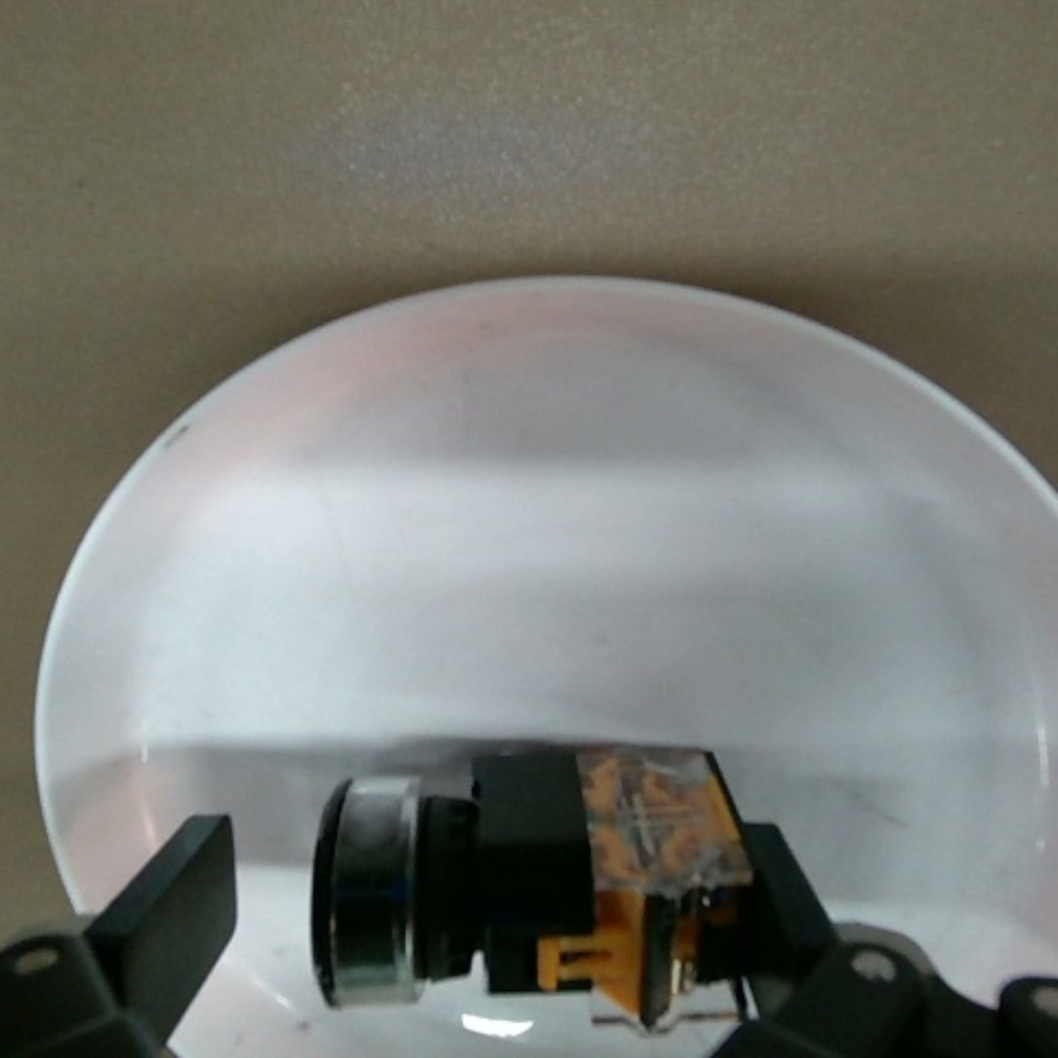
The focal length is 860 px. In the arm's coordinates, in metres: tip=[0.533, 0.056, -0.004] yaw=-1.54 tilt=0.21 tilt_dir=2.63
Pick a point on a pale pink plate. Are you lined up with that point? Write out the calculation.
Pale pink plate: pixel (607, 510)
Going straight down, the gripper lands at: (491, 843)
Gap right in the image ≈ 0.022 m
Gap up in the image ≈ 0.066 m
Image right, in the arm's axes = (cos(yaw), sin(yaw)) = (cos(-1.54), sin(-1.54)) = (0.031, -1.000)
Image up, in the arm's axes = (-sin(yaw), cos(yaw)) = (1.000, 0.031)
Move = gap right * image right + gap up * image up = 0.022 * (0.031, -1.000) + 0.066 * (1.000, 0.031) = (0.067, -0.020) m
Goal = tip + move = (0.533, 0.056) + (0.067, -0.020) = (0.600, 0.036) m
Distance to move = sqrt(0.067^2 + (-0.020)^2) = 0.070 m
Lined up (within 0.02 m)? 0.070 >= 0.02, so no
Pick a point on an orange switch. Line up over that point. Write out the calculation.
Orange switch: pixel (565, 873)
Going straight down, the gripper lands at: (491, 843)
Gap right in the image ≈ 0.018 m
Gap up in the image ≈ 0.020 m, ignoring height (the point only appears below the landing spot because of the viewpoint)
Image right, in the arm's axes = (cos(yaw), sin(yaw)) = (cos(-1.54), sin(-1.54)) = (0.031, -1.000)
Image up, in the arm's axes = (-sin(yaw), cos(yaw)) = (1.000, 0.031)
Move = gap right * image right + gap up * image up = 0.018 * (0.031, -1.000) + 0.020 * (1.000, 0.031) = (0.021, -0.017) m
Goal = tip + move = (0.533, 0.056) + (0.021, -0.017) = (0.554, 0.039) m
Distance to move = sqrt(0.021^2 + (-0.017)^2) = 0.027 m
Lined up to begin with (within 0.02 m)? 0.027 >= 0.02, so no
